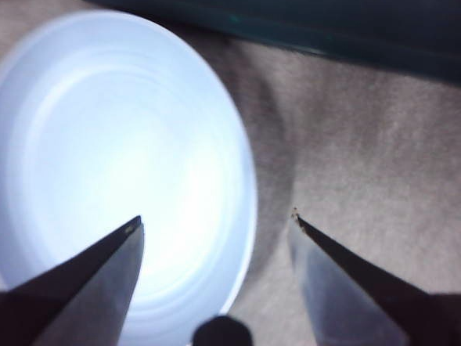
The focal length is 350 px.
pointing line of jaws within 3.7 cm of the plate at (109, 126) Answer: No
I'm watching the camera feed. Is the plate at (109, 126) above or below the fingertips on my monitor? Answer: Above
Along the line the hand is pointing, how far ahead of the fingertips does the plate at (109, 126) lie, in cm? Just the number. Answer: 9.7
